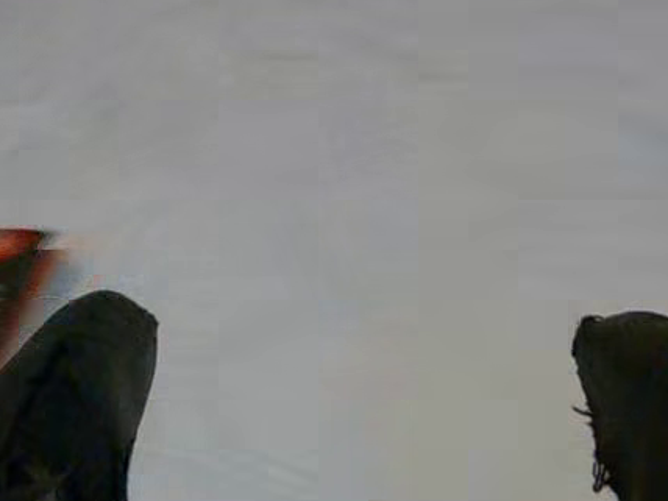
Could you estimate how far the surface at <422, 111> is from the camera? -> 40.6cm
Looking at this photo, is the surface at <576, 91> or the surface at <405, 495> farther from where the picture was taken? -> The surface at <576, 91>
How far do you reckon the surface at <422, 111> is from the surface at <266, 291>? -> 17.0cm
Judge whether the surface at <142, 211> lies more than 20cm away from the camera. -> Yes
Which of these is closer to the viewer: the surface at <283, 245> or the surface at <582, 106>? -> The surface at <283, 245>
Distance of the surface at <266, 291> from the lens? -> 30.6cm
